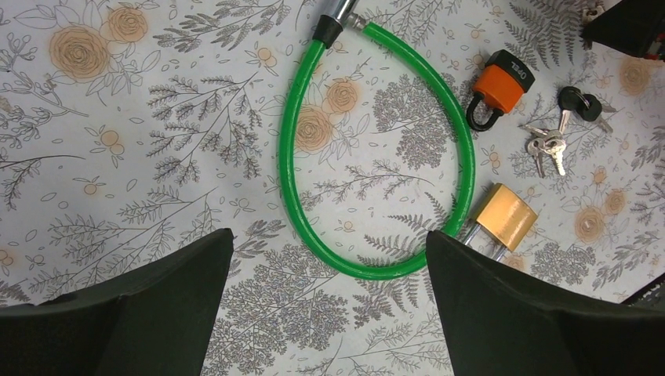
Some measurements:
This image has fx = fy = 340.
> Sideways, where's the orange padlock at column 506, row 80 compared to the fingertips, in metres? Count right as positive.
0.160
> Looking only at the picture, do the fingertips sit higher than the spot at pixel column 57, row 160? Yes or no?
No.
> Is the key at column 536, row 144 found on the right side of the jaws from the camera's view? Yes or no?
Yes.
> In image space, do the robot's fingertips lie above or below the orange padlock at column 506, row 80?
Below.
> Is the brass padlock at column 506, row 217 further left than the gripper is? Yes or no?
No.
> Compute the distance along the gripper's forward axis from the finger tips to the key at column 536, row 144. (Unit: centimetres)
17.5
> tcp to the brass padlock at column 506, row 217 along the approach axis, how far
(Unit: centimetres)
10.8
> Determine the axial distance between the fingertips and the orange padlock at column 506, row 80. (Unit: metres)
0.194
